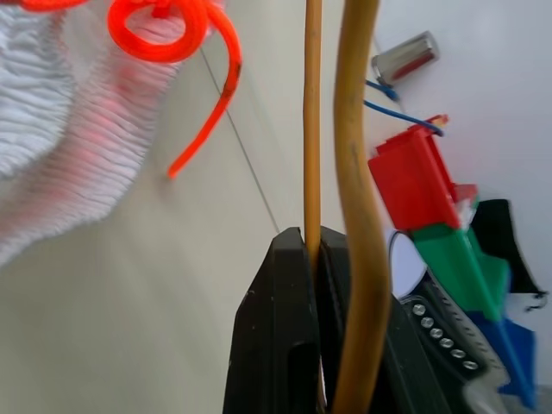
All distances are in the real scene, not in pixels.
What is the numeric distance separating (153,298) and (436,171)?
1.096ft

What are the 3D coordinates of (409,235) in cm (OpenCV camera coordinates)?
(17.6, 3.9, 44.0)

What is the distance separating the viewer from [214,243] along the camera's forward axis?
221 mm

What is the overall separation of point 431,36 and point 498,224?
307 millimetres

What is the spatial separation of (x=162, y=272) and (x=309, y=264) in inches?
5.40

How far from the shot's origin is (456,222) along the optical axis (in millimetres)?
387

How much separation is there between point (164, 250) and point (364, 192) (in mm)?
160

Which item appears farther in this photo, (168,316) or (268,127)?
(268,127)

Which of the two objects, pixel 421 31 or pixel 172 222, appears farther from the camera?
pixel 421 31

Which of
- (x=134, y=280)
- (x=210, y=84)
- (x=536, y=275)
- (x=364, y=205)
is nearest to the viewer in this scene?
(x=364, y=205)

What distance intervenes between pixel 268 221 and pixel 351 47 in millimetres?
220

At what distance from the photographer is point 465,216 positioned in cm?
41.1

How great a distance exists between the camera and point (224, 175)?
0.798ft

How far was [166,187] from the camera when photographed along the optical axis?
202 mm

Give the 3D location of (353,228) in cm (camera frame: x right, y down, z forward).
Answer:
(1.3, 0.4, 5.6)

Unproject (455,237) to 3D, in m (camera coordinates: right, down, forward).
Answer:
(0.212, 0.038, 0.393)

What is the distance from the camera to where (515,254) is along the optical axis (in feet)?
1.720

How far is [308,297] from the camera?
0.210 ft

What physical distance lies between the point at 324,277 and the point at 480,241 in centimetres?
56.5

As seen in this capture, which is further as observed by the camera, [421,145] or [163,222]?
[421,145]

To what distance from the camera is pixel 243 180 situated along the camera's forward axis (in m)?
0.258

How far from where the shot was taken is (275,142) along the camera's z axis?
0.299m

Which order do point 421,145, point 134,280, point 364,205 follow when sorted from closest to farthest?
point 364,205 → point 134,280 → point 421,145
